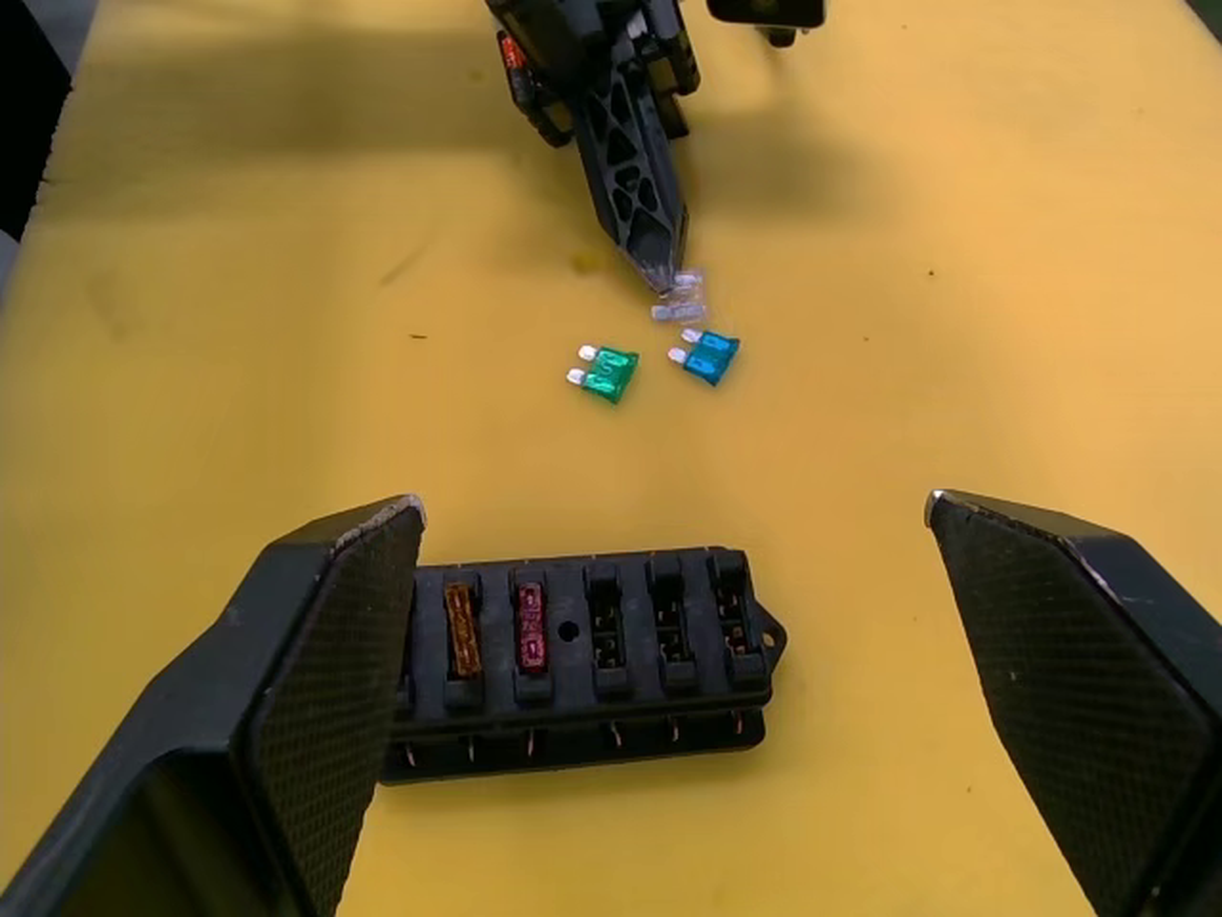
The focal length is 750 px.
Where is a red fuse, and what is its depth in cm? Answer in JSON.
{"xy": [531, 623], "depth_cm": 16.4}
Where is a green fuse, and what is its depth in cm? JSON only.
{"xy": [608, 375], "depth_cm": 23.2}
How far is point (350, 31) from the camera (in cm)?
30.4
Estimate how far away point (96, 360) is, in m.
0.219
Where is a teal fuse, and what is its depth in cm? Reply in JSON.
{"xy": [707, 352], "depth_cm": 23.8}
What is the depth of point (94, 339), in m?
0.223
